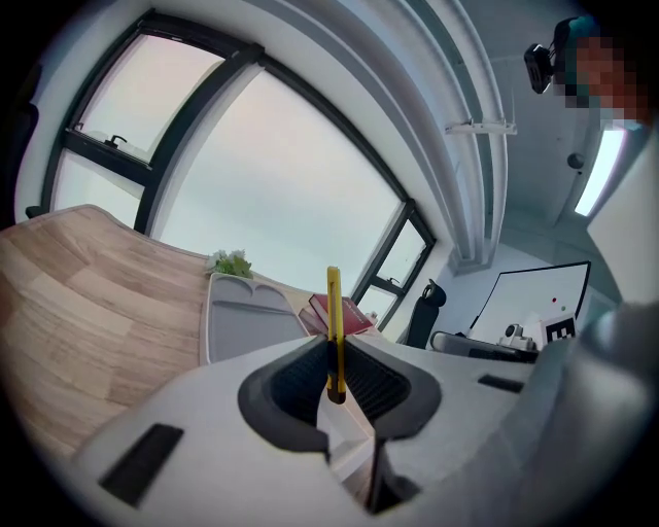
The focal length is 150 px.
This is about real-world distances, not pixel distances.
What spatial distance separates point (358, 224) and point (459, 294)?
2.308 meters

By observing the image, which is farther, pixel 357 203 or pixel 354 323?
pixel 357 203

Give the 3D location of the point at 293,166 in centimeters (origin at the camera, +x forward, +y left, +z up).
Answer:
(81.3, 21.1, 55.8)

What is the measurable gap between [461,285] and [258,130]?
3200mm

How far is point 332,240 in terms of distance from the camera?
1.150 m

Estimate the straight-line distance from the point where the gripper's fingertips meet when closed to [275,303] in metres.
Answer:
0.284

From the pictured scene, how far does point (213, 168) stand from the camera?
0.617m

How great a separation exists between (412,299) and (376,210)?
1305 millimetres

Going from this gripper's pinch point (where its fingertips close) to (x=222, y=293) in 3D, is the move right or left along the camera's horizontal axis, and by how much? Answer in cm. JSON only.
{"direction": "left", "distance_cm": 22.2}

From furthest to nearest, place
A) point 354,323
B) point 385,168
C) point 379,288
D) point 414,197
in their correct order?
point 379,288
point 414,197
point 385,168
point 354,323

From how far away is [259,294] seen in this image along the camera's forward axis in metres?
0.348

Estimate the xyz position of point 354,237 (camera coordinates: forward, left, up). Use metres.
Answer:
(1.244, -0.199, 0.199)

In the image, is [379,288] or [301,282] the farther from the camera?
[379,288]

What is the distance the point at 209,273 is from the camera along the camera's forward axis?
404mm

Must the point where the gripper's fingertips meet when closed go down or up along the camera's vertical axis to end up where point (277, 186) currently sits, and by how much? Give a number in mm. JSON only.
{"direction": "up", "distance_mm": 486}

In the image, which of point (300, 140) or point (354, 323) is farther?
point (300, 140)

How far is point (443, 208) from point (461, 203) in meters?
0.227

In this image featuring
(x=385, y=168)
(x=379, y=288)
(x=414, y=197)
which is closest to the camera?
(x=385, y=168)

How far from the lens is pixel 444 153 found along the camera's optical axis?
2.707ft

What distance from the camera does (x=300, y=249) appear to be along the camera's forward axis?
1.054m

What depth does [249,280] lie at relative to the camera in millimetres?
372

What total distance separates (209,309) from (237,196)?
2.443 feet

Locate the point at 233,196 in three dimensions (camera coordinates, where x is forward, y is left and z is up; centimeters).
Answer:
(72.4, 52.3, 35.5)

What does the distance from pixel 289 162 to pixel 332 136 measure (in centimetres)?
33.3

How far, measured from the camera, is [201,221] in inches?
27.09

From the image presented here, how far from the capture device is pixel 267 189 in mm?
800

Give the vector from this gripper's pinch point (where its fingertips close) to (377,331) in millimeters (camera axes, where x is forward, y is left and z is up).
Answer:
(597, -223, -293)
